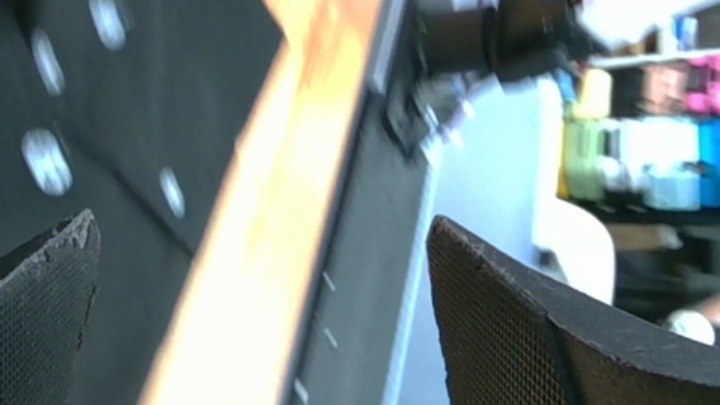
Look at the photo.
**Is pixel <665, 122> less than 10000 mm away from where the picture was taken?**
Yes

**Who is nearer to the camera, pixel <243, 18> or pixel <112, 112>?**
Pixel <112, 112>

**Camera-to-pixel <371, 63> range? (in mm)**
492 mm

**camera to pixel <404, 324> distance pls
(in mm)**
535 mm

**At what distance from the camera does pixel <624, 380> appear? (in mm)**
74 mm

